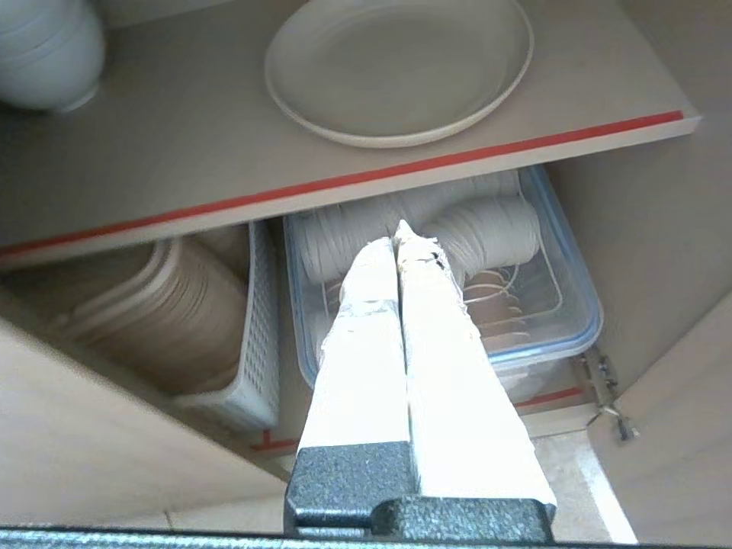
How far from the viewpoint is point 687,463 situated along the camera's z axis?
43.4 cm

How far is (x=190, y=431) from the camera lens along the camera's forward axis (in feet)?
1.29

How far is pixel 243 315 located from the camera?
0.58 metres

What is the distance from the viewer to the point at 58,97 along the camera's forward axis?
41.4cm

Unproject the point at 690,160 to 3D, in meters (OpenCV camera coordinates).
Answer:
(0.228, -0.080, 0.347)

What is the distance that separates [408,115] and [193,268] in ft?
0.90

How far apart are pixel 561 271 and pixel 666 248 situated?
0.13 meters

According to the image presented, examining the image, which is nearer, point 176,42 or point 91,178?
point 91,178

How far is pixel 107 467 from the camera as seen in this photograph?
1.474ft

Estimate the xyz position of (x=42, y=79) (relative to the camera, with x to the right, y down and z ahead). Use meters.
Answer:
(-0.264, -0.159, 0.390)

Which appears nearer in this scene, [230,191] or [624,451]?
[230,191]

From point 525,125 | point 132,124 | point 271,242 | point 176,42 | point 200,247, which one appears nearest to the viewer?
point 525,125

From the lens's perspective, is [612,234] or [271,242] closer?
[612,234]

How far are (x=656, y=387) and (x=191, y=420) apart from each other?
1.362 ft

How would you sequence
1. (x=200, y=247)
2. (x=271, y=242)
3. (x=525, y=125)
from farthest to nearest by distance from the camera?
(x=271, y=242), (x=200, y=247), (x=525, y=125)

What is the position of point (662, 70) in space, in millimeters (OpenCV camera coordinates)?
(213, -147, 355)

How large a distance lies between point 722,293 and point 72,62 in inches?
20.83

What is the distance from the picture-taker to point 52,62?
0.39 metres

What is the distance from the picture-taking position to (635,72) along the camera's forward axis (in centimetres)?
36.1

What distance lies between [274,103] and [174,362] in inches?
12.05

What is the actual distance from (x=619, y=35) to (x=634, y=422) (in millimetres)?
374

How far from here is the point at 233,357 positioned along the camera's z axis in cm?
57.6

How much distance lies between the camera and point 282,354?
0.72m
